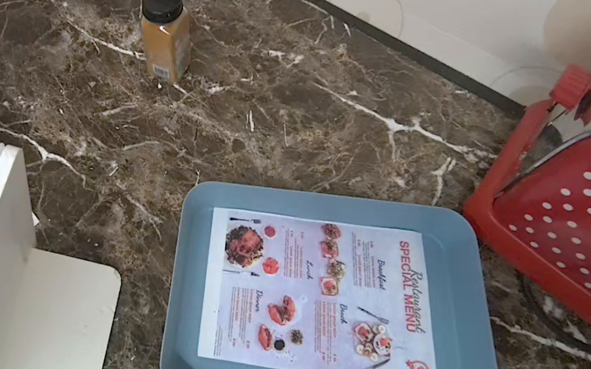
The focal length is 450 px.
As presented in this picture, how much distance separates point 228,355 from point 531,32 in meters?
0.455

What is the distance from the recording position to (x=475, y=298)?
0.451 meters

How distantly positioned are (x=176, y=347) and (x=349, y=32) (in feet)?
1.372

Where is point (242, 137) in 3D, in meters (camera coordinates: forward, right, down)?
(0.516, -0.064, -0.050)

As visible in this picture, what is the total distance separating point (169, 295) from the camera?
15.20 inches

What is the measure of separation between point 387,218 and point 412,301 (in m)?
0.075

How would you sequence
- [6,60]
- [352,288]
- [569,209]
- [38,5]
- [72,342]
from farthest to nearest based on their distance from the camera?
1. [38,5]
2. [6,60]
3. [352,288]
4. [569,209]
5. [72,342]

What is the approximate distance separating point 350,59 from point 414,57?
0.259 feet

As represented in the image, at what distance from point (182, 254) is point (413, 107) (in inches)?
12.54

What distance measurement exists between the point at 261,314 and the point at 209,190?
120mm

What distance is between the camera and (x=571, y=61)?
568 millimetres

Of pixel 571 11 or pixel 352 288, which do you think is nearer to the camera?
pixel 352 288

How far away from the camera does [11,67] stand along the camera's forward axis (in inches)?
19.61

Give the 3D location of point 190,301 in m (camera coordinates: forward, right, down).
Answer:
(0.426, -0.102, 0.104)

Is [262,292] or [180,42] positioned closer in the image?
[262,292]

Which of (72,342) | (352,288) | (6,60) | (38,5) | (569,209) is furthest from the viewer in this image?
(38,5)

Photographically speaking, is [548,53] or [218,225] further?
[548,53]

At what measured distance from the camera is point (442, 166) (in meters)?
0.546

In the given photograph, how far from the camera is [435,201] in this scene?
526 mm

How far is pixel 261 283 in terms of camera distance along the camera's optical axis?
0.446 meters

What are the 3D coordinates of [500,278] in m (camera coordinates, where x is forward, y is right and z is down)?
(0.501, 0.186, 0.083)

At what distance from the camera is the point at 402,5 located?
613 millimetres

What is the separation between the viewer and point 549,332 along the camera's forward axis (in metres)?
0.487
